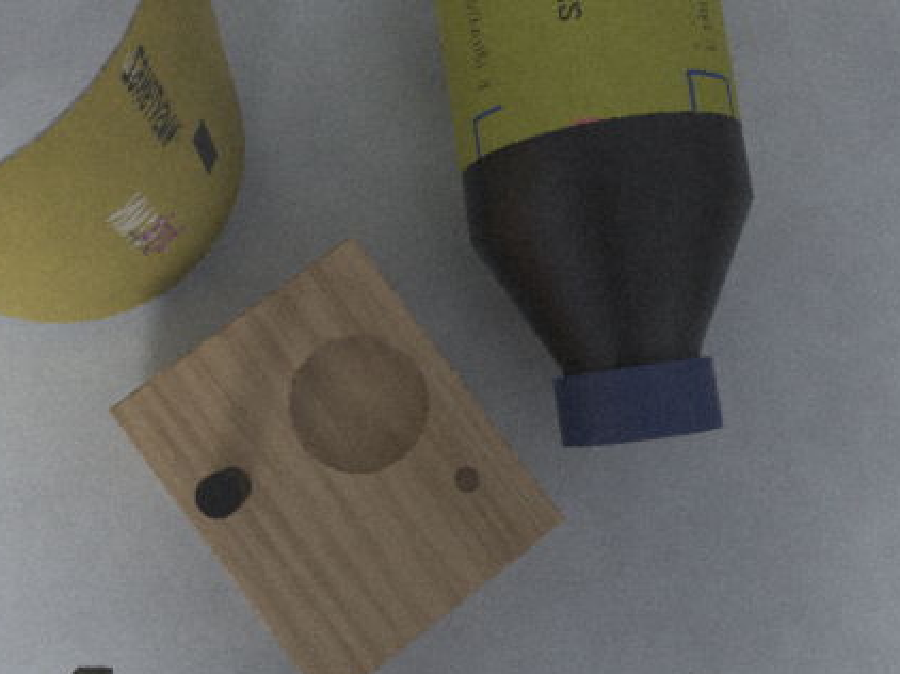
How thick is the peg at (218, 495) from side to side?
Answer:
around 0.7 centimeters
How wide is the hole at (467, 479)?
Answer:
around 0.5 centimeters
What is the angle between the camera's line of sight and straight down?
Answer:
around 9°
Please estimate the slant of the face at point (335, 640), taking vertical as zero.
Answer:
around 90°
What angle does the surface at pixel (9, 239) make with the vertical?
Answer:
around 0°
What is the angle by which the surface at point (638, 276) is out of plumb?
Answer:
around 62°
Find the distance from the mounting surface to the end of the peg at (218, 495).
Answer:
around 2.1 centimeters
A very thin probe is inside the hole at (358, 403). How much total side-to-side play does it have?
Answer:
around 2.6 centimeters
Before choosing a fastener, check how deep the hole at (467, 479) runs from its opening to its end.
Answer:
around 0.3 centimeters
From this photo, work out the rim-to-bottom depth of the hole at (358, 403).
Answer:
around 0.6 centimeters
